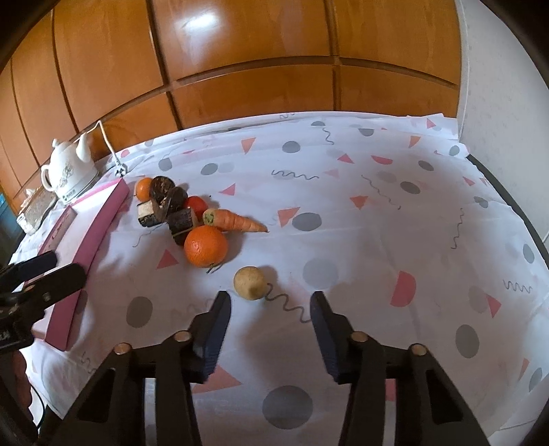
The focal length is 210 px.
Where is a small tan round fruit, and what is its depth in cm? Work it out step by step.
Position in the image: (250, 284)
Edge pixels: (242, 268), (258, 299)
Size in pixels = sqrt((258 - 242)^2 + (299 - 268)^2) = 35 px
Physical size: about 2.6 cm
Distance from the camera = focal length * physical size / size in pixels = 210 * 2.6 / 35 = 15.6 cm
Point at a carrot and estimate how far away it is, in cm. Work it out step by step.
Position in the image: (225, 220)
Edge pixels: (203, 218), (255, 221)
Size in pixels = sqrt((255 - 203)^2 + (221 - 218)^2) = 52 px
Physical size: about 5.2 cm
Distance from the camera = focal length * physical size / size in pixels = 210 * 5.2 / 52 = 21.0 cm
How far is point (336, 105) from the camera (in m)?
0.399
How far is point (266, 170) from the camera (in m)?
0.298
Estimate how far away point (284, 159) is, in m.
0.311
